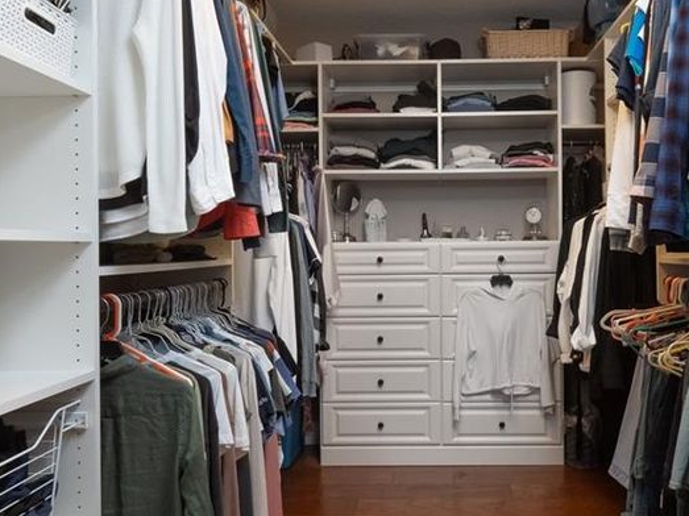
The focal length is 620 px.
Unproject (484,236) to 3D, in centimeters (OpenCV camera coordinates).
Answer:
(80, -12, 344)

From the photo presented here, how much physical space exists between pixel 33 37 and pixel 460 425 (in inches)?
98.4

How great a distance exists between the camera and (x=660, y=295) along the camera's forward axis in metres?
2.24

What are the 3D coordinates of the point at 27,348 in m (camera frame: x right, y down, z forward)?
(-0.62, 0.18, 1.34)

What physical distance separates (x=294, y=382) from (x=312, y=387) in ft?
1.21

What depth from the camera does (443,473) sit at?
2951 millimetres

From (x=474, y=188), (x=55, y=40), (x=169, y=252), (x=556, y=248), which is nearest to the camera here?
(x=55, y=40)

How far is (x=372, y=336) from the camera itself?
311 centimetres

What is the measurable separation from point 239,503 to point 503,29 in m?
2.73

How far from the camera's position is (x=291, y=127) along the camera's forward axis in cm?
330

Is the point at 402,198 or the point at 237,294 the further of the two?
the point at 402,198

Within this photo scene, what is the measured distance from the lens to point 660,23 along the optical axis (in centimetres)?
143

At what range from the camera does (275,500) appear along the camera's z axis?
75.2 inches

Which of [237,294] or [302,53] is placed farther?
[302,53]

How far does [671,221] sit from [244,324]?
4.52 feet

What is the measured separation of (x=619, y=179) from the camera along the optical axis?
1689 mm

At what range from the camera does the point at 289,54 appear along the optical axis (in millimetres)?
3346

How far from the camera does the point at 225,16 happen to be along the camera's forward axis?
165cm

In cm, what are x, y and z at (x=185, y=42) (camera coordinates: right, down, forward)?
(-33, -46, 139)

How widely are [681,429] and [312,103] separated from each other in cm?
250

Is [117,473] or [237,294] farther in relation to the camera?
[237,294]

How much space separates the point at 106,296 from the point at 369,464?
1.93m

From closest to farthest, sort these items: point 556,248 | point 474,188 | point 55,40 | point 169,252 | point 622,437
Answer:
1. point 55,40
2. point 169,252
3. point 622,437
4. point 556,248
5. point 474,188
